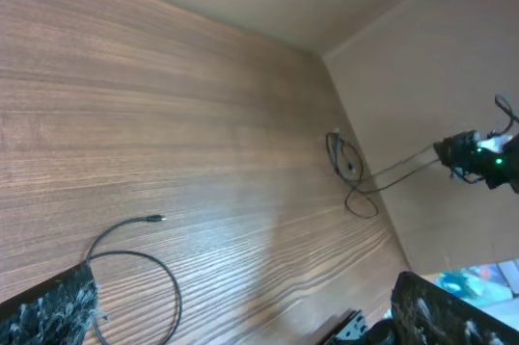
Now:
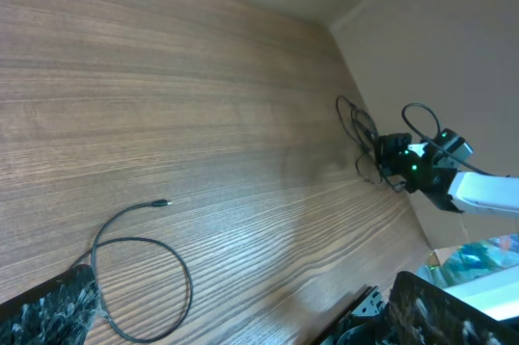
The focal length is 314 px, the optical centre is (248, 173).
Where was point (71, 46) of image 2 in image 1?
[78, 63]
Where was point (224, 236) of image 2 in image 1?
[214, 254]
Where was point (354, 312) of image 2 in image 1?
[338, 336]
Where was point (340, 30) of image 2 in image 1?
[331, 61]
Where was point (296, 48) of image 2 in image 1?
[290, 76]
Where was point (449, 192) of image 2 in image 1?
moved
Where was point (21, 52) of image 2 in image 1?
[30, 65]
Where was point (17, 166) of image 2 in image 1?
[18, 175]
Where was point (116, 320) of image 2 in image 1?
[104, 334]
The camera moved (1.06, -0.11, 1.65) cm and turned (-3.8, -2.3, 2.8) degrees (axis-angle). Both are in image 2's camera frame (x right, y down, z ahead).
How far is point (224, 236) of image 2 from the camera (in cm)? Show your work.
Same point in image 1: (214, 254)
Lens distortion: small
Corrected for the turn = (214, 254) rotated by (3.8, 2.3, -2.8) degrees = (231, 233)
Parallax in x = 231 − 224 = 7 px, too small to triangulate
Depth by eye ≈ 48.9 cm
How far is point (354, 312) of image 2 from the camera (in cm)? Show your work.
Same point in image 1: (338, 336)
Lens distortion: small
Corrected for the turn = (338, 336) rotated by (3.8, 2.3, -2.8) degrees = (356, 308)
Parallax in y = 308 − 312 = -4 px, too small to triangulate
Depth by eye ≈ 57.5 cm
